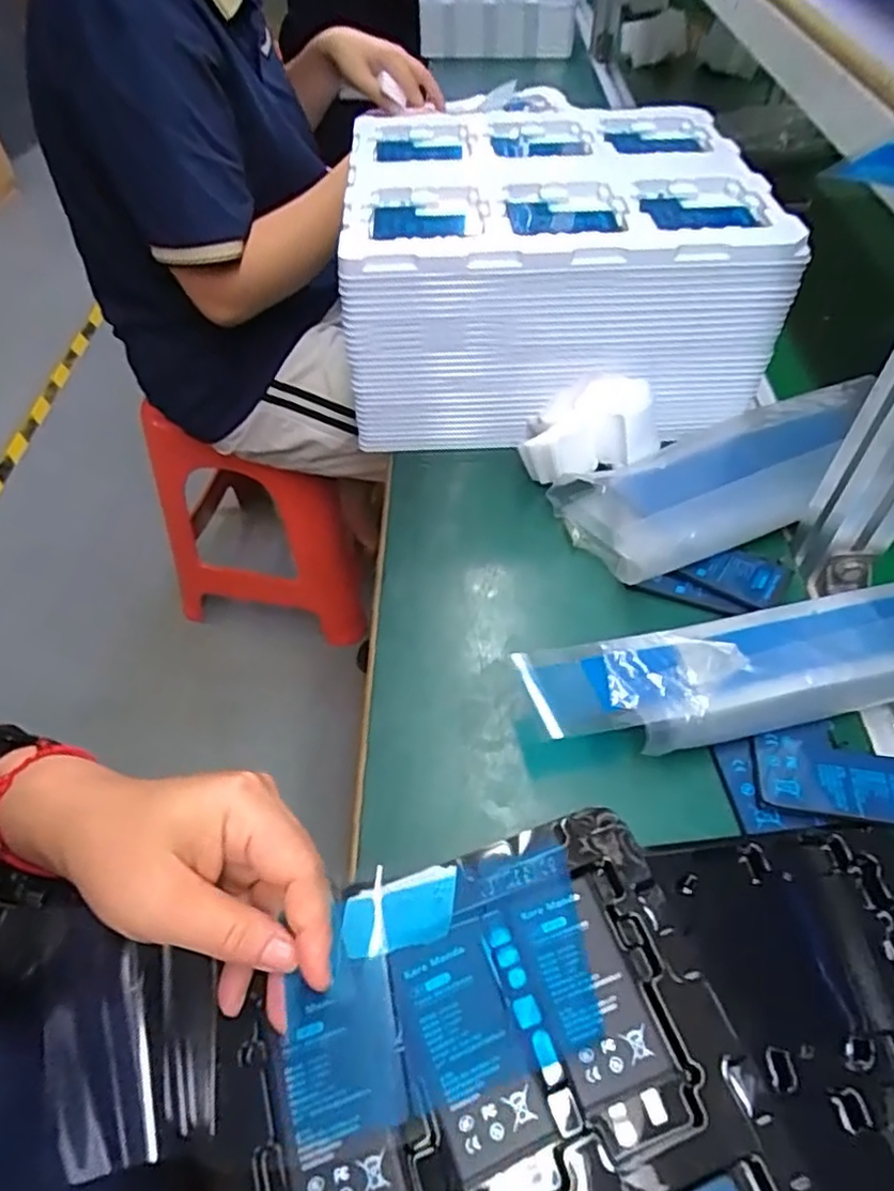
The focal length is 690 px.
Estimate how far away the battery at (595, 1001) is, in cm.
30.3
